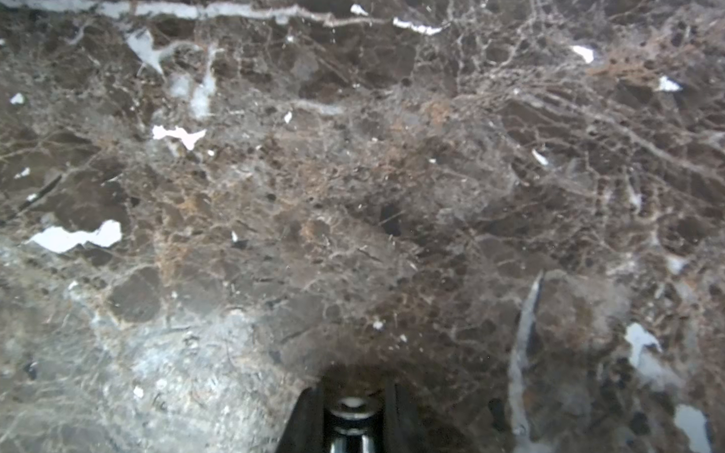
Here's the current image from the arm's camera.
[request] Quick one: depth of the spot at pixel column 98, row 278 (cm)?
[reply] 10.5 cm
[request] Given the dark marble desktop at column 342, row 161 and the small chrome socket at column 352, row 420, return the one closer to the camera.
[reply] the small chrome socket
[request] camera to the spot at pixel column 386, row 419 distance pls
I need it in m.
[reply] 0.082 m
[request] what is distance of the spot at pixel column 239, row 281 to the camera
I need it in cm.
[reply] 10.5 cm
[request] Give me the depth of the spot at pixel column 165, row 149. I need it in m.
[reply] 0.110 m
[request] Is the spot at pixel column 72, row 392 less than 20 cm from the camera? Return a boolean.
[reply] true
